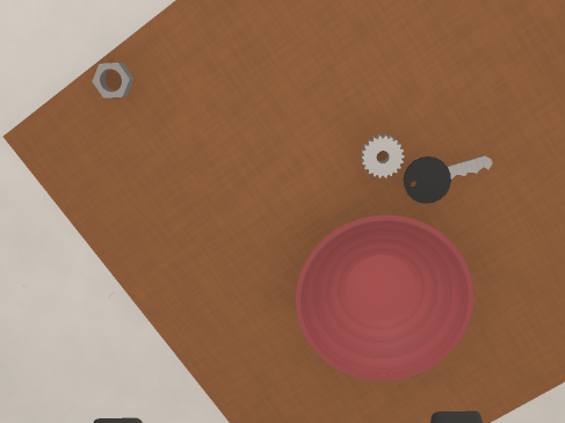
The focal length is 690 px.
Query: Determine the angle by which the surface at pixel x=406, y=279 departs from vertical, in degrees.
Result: 90°.
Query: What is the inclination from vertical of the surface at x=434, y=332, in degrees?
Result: 50°.
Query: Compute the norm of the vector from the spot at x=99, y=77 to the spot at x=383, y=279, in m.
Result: 0.208 m.
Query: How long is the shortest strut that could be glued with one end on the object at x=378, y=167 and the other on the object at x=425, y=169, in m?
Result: 0.005 m.
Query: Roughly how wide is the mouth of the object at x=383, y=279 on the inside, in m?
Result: 0.099 m.
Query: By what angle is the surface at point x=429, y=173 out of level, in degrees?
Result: 0°.
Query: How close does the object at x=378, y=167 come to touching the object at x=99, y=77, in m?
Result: 0.141 m.
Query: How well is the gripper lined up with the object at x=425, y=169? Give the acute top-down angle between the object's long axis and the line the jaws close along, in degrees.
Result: 32°.
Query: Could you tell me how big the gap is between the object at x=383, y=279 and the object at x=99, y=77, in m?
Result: 0.142 m.
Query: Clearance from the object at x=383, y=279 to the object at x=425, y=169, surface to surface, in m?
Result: 0.018 m.
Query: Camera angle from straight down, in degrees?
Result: 13°.
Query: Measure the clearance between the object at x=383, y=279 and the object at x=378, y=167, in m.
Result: 0.024 m.
